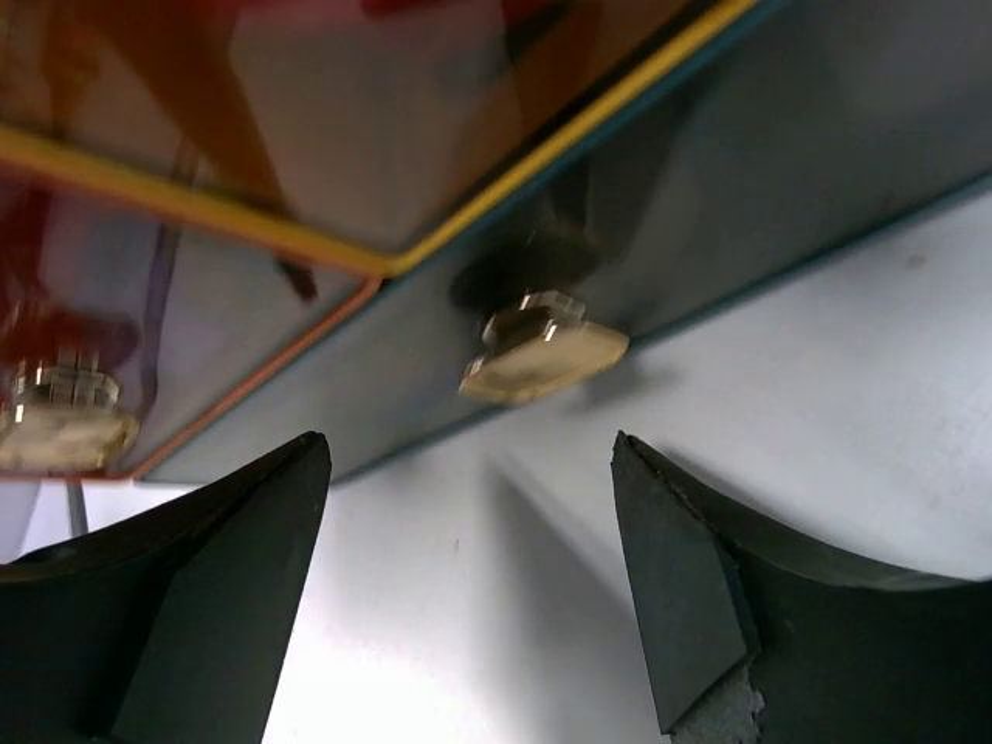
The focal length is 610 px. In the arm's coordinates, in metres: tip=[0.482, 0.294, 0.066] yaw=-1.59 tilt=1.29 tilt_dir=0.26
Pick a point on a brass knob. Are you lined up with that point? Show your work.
Brass knob: at (543, 346)
Spot straight below the gripper: (582, 469)
Offset right in the picture: about 0.028 m, ignoring height (the point only appears left of the landing spot because of the viewpoint)
Offset up in the picture: about 0.019 m
Picture right, in the arm's axes = (cos(yaw), sin(yaw)) = (cos(-1.59), sin(-1.59)) = (-0.019, -1.000)
Picture up, in the arm's axes = (-sin(yaw), cos(yaw)) = (1.000, -0.019)
Move = offset right * picture right + offset up * picture up = 0.028 * (-0.019, -1.000) + 0.019 * (1.000, -0.019) = (0.018, -0.028) m
Goal = tip + move = (0.482, 0.294) + (0.018, -0.028) = (0.500, 0.266) m
Length of the move = sqrt(0.018^2 + (-0.028)^2) = 0.033 m
Lined up (within 0.02 m)? 0.033 >= 0.02, so no
